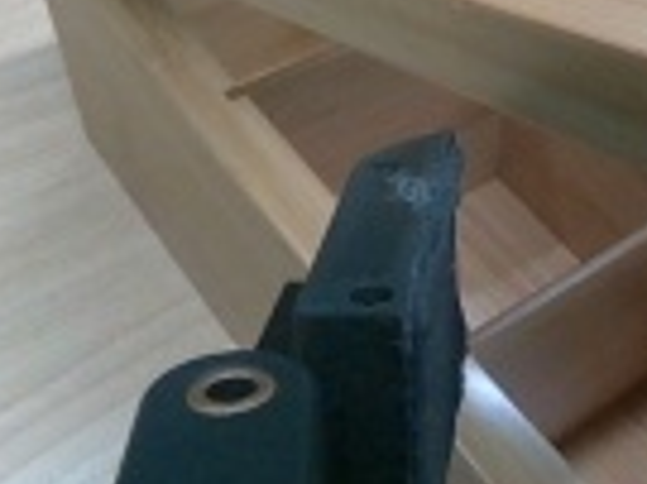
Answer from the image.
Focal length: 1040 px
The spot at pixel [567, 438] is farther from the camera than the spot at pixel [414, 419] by 5.9in.
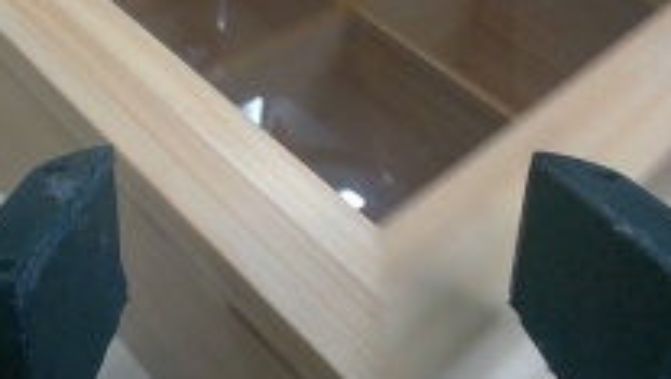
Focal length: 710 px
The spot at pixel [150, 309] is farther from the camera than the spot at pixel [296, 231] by 1.4in.
